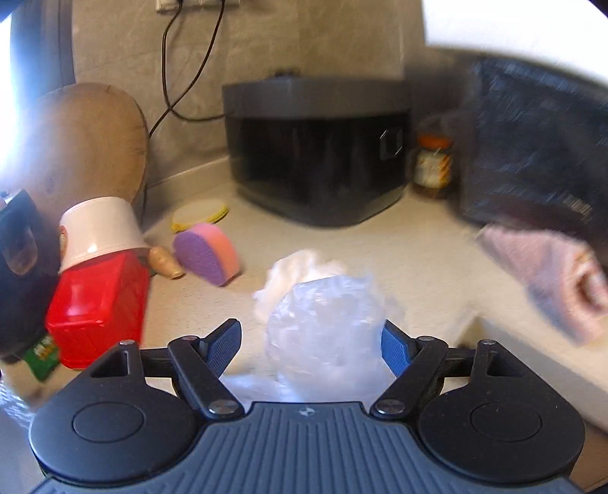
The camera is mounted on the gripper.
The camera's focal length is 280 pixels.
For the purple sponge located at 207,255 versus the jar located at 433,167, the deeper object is the jar.
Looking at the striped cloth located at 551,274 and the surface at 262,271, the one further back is the surface at 262,271.
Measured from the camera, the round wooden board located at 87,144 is 34 cm away.
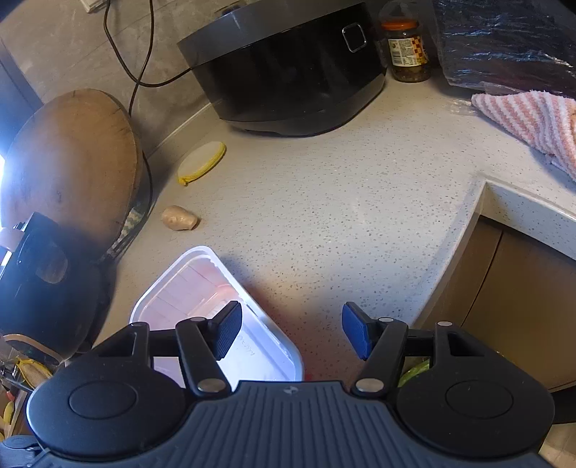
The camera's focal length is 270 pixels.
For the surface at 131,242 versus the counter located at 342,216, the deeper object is the surface at 131,242.
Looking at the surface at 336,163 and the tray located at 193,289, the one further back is the surface at 336,163.
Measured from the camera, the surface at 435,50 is 34 cm away.
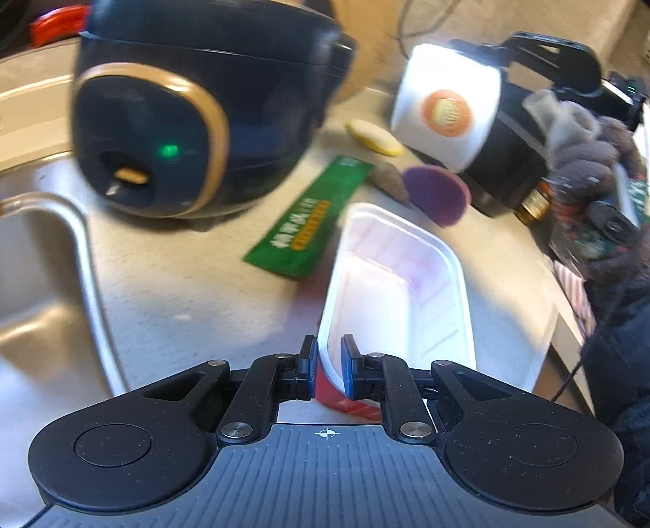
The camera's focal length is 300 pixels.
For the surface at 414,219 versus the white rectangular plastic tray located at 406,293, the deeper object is the surface at 414,219.
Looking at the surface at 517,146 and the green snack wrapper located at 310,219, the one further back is the surface at 517,146.
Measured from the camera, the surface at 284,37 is 13 cm away.
